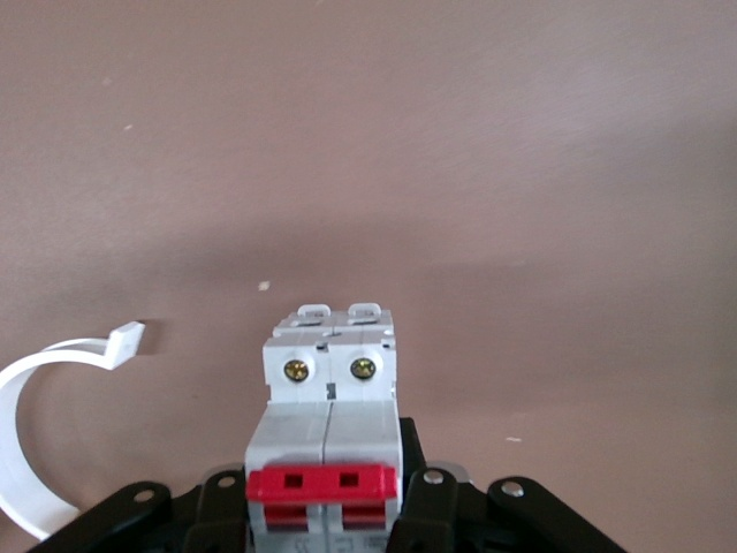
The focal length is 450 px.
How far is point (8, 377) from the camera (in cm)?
22.9
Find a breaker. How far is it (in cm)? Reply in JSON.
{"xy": [324, 454], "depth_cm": 10.7}
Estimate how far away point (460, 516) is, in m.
0.106
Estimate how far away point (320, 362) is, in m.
0.125
